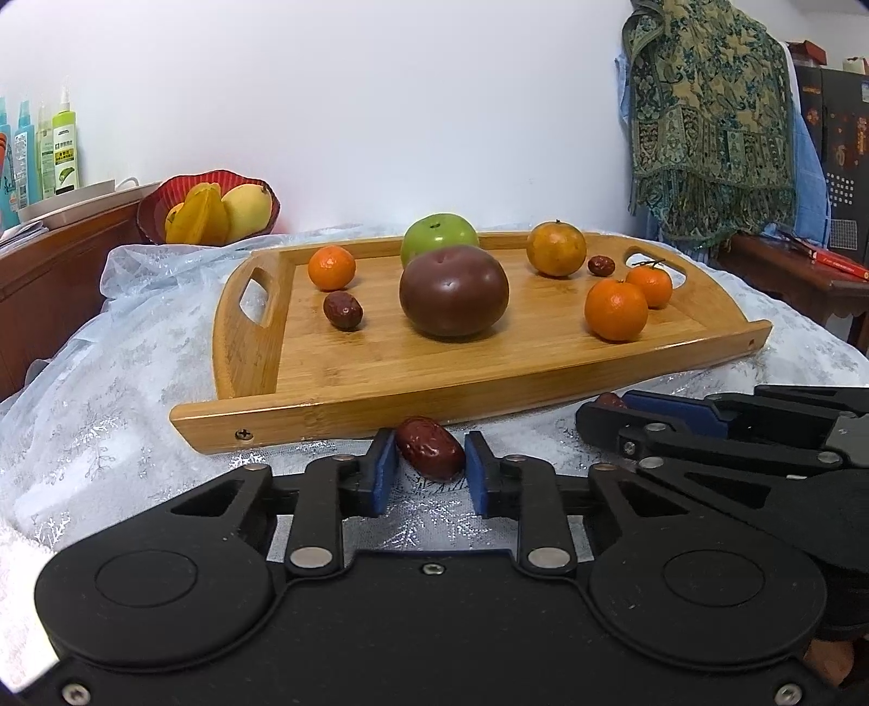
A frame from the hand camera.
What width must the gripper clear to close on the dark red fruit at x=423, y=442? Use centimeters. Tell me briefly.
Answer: Somewhere near 1.9 cm.
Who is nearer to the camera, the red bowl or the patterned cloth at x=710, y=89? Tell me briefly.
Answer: The closer one is the red bowl.
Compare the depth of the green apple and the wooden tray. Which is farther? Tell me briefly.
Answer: Farther: the green apple
